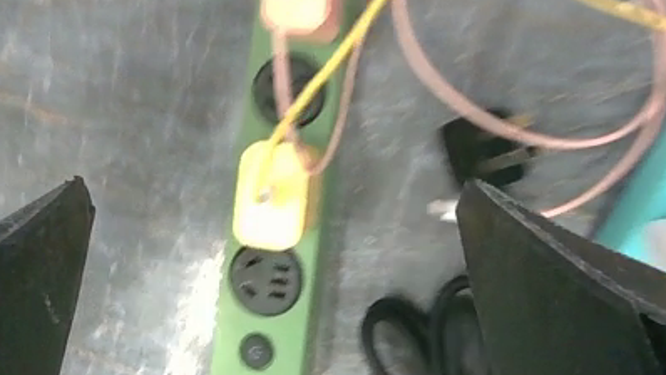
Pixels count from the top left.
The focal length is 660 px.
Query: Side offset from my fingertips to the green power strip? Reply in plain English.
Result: Something like 0.4 centimetres left.
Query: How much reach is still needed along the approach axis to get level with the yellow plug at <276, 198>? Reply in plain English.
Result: Approximately 6.4 centimetres.
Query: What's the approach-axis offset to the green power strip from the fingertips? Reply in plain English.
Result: About 5.4 centimetres along the axis.
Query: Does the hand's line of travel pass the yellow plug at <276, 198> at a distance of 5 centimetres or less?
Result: No
